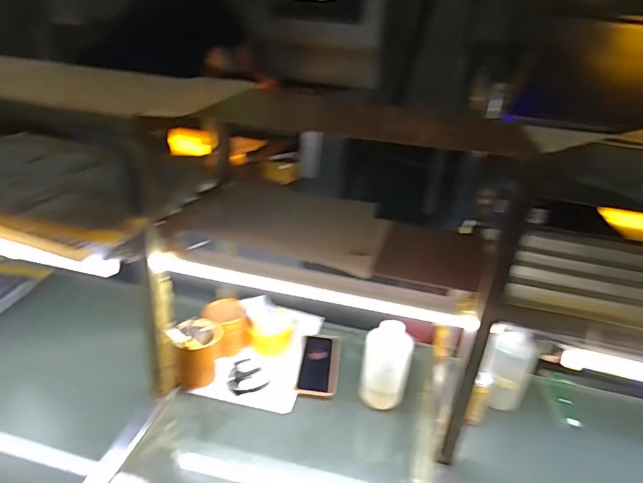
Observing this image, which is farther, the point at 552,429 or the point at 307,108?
the point at 307,108

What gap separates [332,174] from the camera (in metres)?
1.721

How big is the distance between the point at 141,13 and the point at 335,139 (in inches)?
33.41

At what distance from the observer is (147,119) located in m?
0.581

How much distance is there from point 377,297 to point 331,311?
11.93 inches

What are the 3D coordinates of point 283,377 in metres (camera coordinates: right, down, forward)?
(-0.072, 0.261, 0.848)

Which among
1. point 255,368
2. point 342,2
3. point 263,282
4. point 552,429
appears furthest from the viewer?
point 342,2

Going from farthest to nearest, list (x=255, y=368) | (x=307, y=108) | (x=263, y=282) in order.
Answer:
(x=307, y=108) → (x=255, y=368) → (x=263, y=282)

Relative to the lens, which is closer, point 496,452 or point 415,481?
point 415,481

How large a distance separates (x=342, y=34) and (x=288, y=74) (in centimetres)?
34.7

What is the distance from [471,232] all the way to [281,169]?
1090 millimetres

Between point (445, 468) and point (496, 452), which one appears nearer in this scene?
point (445, 468)

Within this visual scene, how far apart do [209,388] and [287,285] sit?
0.307m

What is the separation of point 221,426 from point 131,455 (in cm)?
14.6

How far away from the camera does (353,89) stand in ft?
8.231

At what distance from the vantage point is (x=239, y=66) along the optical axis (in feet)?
6.774

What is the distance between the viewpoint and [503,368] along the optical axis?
81.6 centimetres

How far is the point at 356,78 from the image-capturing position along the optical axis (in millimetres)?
2447

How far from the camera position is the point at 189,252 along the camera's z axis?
742 millimetres

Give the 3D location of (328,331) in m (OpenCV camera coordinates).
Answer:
(0.018, 0.210, 1.038)

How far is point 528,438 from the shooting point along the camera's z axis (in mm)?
1128

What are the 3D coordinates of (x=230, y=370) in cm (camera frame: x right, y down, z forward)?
(-17.7, 25.2, 86.2)

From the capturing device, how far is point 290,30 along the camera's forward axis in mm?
2200
